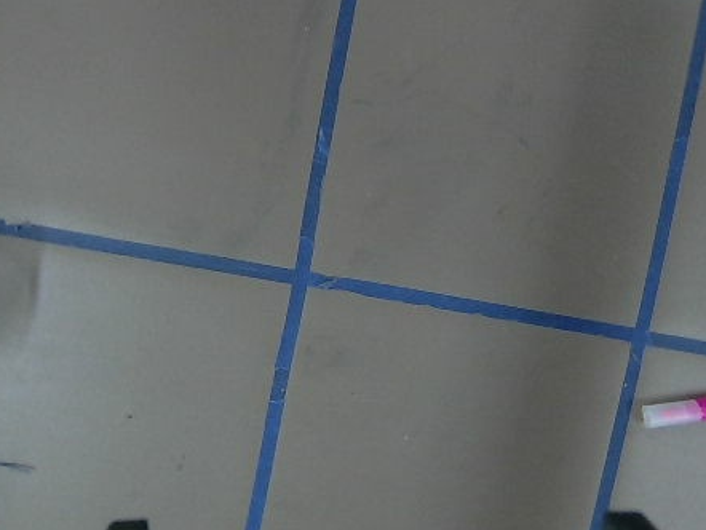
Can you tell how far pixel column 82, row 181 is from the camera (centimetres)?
46.4
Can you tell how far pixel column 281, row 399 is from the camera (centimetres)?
49.3
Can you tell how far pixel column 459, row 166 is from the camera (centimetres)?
49.5
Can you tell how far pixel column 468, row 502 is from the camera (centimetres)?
51.7
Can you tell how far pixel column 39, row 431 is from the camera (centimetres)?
47.5
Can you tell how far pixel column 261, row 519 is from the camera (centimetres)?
49.9
